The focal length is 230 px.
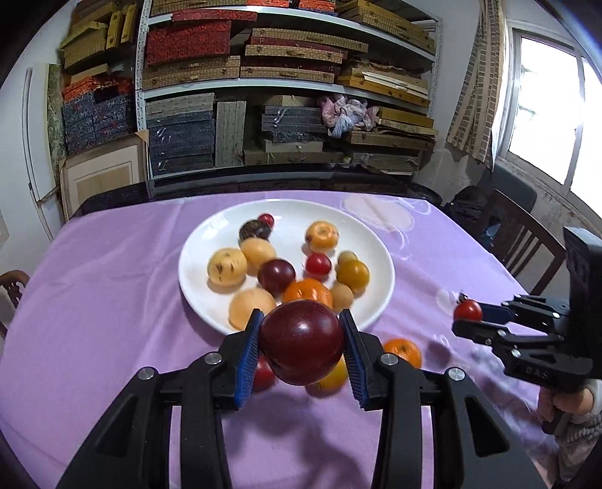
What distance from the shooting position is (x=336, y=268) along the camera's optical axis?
0.950ft

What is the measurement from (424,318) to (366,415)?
145mm

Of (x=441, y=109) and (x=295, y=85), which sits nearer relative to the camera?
(x=295, y=85)

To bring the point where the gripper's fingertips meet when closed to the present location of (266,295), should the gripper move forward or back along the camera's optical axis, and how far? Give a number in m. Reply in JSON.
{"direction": "forward", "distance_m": 0.086}

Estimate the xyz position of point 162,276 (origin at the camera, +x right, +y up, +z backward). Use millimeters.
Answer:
(-177, -26, -255)

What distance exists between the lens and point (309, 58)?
920 mm

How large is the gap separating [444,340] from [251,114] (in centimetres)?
144.1

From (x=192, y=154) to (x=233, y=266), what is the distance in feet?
4.000

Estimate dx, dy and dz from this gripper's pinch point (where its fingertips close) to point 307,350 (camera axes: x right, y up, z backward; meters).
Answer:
(0.003, -0.003, 0.043)

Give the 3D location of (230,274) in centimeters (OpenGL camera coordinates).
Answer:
(-7.4, -1.9, -23.3)

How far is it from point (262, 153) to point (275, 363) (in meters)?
1.346

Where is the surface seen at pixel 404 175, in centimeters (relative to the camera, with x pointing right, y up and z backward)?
(78.3, 61.5, -156.6)

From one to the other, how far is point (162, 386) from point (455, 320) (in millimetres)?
219

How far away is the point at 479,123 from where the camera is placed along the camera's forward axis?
910mm

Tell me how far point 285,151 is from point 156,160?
775 mm

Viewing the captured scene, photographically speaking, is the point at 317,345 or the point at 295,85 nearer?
the point at 317,345

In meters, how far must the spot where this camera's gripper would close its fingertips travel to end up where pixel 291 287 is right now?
0.082

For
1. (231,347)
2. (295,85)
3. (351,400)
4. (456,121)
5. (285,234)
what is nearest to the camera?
(231,347)

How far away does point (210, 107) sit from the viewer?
1.006m

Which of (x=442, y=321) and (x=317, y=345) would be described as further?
(x=442, y=321)

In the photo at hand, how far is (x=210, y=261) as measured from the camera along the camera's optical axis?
0.234 m

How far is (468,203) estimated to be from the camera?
990mm

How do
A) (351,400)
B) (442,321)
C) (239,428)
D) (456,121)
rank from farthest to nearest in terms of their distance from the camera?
1. (456,121)
2. (442,321)
3. (351,400)
4. (239,428)

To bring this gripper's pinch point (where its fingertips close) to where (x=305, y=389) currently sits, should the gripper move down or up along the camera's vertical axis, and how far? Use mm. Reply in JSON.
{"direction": "down", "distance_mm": 84}

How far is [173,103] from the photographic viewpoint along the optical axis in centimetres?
91.1

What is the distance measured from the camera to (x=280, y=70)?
0.949 metres

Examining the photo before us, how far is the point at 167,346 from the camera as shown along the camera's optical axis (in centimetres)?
18.8
